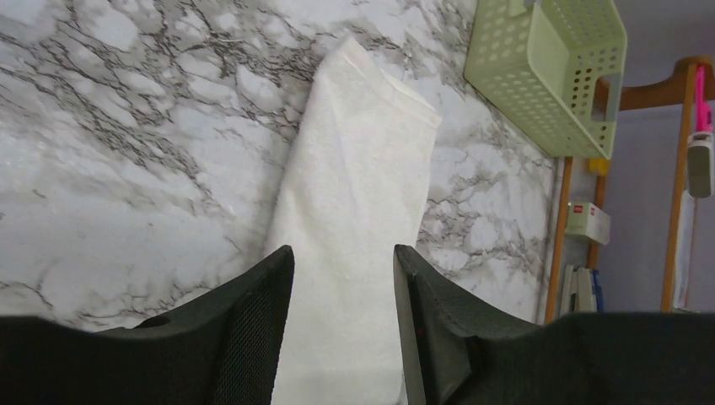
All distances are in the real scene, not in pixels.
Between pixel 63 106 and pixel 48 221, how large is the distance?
62 mm

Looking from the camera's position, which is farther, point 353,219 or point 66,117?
point 353,219

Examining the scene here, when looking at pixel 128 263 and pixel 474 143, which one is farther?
pixel 474 143

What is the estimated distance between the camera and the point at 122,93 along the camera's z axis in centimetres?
21.0

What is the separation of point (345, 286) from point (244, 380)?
0.247 meters

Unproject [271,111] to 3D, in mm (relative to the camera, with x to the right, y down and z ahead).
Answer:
(-67, -71, 271)

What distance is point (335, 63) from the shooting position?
279 millimetres

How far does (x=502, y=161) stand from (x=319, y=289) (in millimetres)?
322

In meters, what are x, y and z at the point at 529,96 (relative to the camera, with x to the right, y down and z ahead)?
(0.193, -0.127, 0.417)

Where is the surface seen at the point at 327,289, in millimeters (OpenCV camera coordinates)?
(-29, 71, 315)

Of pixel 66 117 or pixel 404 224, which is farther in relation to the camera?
pixel 404 224

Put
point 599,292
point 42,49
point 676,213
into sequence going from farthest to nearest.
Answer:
point 599,292 > point 676,213 > point 42,49

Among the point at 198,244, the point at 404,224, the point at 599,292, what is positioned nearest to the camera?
the point at 198,244

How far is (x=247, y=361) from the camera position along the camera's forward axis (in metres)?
0.085

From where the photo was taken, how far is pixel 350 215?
0.325 metres

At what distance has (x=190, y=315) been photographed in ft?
0.255

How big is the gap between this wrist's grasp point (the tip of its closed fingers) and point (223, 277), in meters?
0.142

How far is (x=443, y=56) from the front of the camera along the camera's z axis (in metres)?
0.399

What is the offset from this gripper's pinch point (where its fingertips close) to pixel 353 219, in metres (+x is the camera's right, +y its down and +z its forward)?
(0.001, -0.007, 0.179)

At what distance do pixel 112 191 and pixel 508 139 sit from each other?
46.1 cm

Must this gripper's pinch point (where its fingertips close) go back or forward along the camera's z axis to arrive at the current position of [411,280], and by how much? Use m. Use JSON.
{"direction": "back", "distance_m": 0.046}

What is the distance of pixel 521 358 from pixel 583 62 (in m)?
0.701

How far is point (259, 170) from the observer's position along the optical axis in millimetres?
268

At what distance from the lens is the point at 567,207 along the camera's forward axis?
1.932 feet

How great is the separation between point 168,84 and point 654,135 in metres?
0.826

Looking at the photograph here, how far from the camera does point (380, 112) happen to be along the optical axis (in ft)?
1.094

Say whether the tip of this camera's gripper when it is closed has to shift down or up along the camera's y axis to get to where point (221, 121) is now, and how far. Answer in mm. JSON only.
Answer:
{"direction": "up", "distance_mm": 77}
